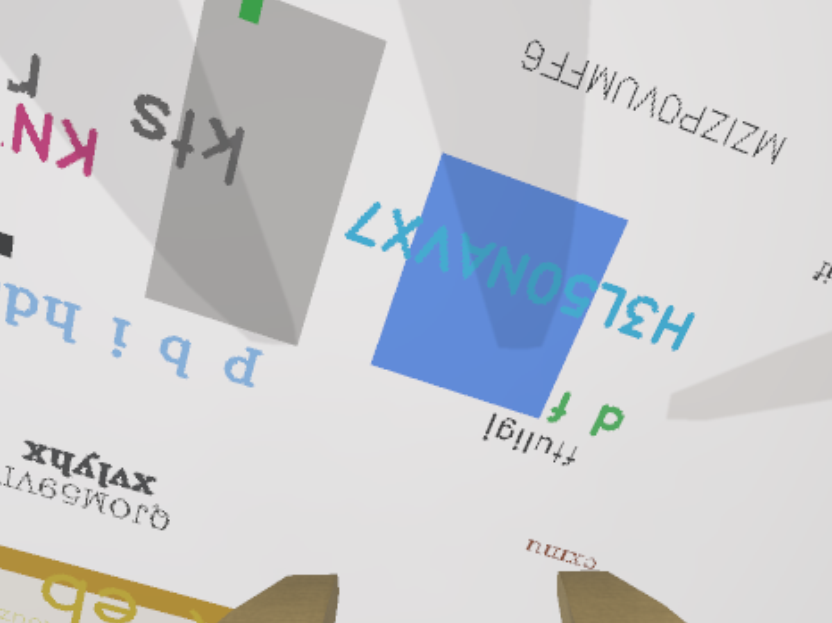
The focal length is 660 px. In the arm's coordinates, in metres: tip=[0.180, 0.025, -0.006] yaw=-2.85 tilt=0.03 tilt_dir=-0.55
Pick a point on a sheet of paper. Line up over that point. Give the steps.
Sheet of paper: at (545, 290)
Where the gripper would land: (449, 492)
Offset right in the picture ≈ 0.017 m
Offset up in the picture ≈ 0.041 m
Picture right, in the arm's axes = (cos(yaw), sin(yaw)) = (cos(-2.85), sin(-2.85)) = (-0.958, -0.287)
Picture up, in the arm's axes = (-sin(yaw), cos(yaw)) = (0.287, -0.958)
Move = offset right × picture right + offset up × picture up = 0.017 × (-0.958, -0.287) + 0.041 × (0.287, -0.958) = (-0.005, -0.044) m
New position = tip + move = (0.180, 0.025) + (-0.005, -0.044) = (0.175, -0.019) m
Length of the move = √((-0.005)² + (-0.044)²) = 0.044 m
Lined up to begin with (within 0.02 m)? 0.044 ≥ 0.02, so no
